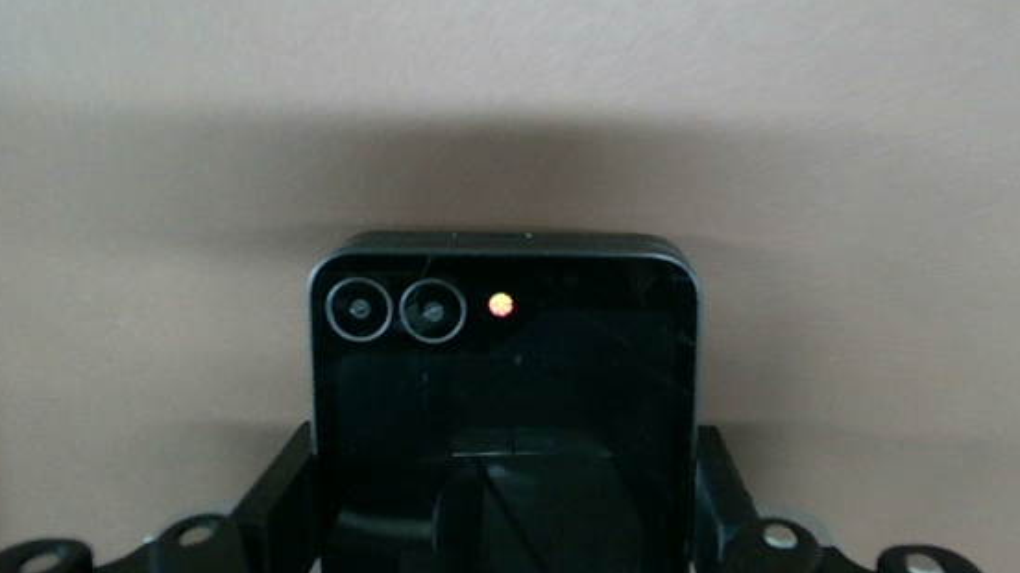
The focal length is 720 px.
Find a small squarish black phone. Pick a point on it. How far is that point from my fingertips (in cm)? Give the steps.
Where the fingertips would meet: at (509, 452), depth ≈ 16.4 cm
Small squarish black phone: at (505, 377), depth ≈ 12.9 cm
Forward = object depth - fingertip depth = 12.9 - 16.4 = -3.5 cm
Right of the fingertips ≈ 0.1 cm
Down from the fingertips ≈ -2.7 cm
Distance = √(forward² + right² + down²) = √((-3.5)² + 0.1² + (-2.7)²) = 4.4 cm
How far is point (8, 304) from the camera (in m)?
0.153
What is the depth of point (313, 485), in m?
0.139
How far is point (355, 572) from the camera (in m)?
0.132
